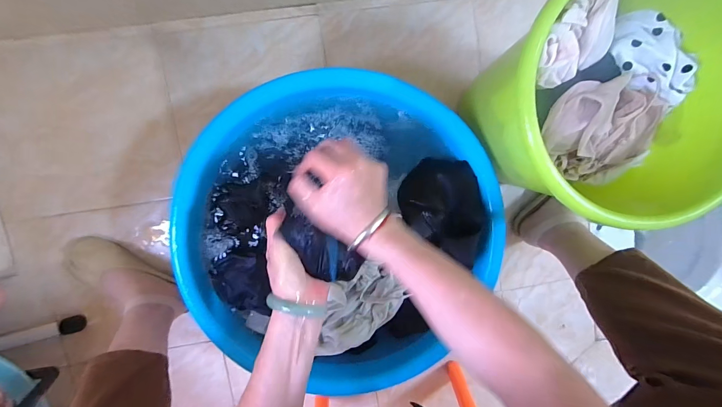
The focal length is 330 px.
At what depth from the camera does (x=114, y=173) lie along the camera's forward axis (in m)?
0.618

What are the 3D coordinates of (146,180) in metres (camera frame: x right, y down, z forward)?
(-0.416, -0.045, 0.644)

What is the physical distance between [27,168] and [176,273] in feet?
1.295

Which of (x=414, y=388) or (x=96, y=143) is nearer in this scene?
(x=96, y=143)

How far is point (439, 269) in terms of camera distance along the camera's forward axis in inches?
13.01

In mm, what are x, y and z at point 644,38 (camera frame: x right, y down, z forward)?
(384, -224, 449)

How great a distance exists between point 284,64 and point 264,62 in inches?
1.46

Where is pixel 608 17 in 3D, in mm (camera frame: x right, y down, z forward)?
(296, -223, 396)

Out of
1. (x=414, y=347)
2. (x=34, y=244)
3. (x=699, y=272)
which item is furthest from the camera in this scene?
(x=699, y=272)

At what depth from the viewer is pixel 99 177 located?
2.001ft

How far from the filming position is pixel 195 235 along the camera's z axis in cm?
49.9

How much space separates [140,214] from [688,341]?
85.4cm

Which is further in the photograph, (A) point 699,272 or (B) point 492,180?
(A) point 699,272

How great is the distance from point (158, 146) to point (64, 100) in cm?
15.2

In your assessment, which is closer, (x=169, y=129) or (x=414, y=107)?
(x=414, y=107)

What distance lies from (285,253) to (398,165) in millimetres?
255

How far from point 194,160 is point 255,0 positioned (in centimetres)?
28.9

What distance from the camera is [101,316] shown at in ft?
2.182

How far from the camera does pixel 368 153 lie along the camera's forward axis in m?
0.528

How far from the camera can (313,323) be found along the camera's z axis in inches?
14.11

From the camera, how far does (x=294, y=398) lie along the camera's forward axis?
328 millimetres

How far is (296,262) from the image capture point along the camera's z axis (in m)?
0.360

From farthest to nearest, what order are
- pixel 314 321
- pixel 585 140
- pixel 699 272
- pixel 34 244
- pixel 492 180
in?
pixel 699 272, pixel 34 244, pixel 492 180, pixel 585 140, pixel 314 321
